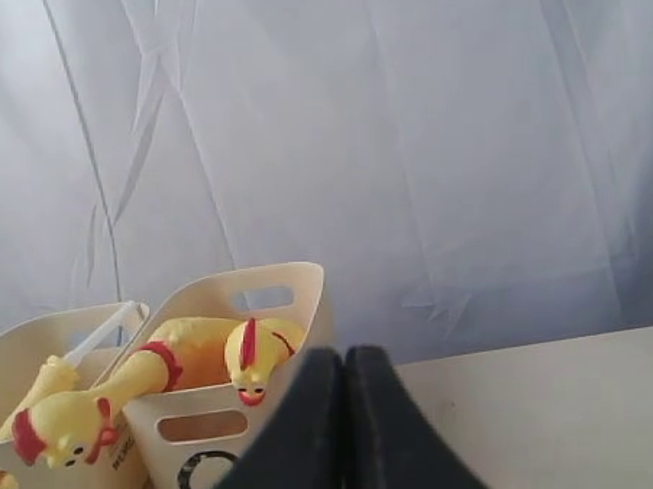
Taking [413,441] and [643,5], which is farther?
[643,5]

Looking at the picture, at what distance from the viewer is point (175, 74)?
0.845 m

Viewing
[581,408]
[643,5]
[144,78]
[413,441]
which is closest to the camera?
[413,441]

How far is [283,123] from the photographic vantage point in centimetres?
85.6

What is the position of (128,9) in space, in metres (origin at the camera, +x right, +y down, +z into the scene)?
(-0.228, -0.271, 0.820)

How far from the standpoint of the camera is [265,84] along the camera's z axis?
83.8cm

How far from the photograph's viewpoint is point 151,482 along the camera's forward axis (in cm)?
72.7

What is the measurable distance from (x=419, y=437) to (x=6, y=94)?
91.8cm

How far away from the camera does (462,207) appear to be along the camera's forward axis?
0.879 meters

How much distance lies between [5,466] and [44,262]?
0.444 m

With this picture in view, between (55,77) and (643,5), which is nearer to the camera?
(643,5)

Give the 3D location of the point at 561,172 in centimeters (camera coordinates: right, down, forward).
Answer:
(28.1, -8.6, 84.8)

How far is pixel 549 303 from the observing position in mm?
915

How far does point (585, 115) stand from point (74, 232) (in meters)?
0.661

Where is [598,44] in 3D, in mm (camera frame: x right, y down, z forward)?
(302, -223, 780)

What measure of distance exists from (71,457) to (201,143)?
18.53 inches

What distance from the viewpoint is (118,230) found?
3.106 feet

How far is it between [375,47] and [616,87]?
0.277 m

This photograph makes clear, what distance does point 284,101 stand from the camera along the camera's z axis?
845mm

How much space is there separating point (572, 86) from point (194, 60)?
438mm

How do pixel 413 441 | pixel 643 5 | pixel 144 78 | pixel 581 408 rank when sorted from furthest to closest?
1. pixel 144 78
2. pixel 643 5
3. pixel 581 408
4. pixel 413 441

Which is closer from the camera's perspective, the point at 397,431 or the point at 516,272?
the point at 397,431

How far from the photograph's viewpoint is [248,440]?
23.82 inches
